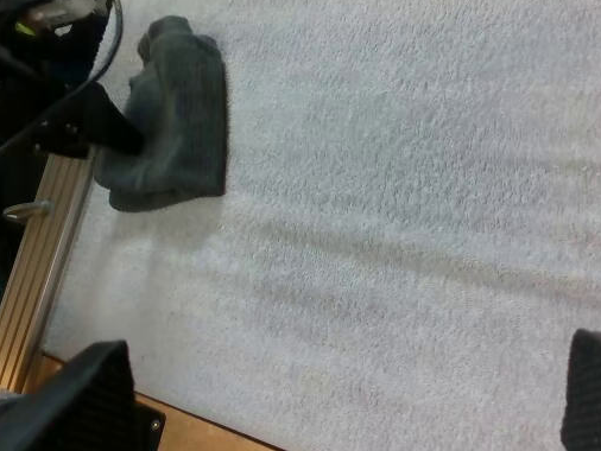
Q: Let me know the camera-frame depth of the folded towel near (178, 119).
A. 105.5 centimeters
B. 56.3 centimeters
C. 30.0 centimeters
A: B
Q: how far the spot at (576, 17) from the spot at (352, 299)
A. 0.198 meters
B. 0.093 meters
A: A
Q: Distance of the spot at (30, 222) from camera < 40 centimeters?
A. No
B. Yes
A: A
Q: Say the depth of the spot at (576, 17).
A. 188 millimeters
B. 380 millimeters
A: B
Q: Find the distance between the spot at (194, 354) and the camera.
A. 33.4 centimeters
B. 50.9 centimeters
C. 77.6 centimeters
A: B
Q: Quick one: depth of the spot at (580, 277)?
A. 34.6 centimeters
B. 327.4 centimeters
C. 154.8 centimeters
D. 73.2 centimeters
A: A
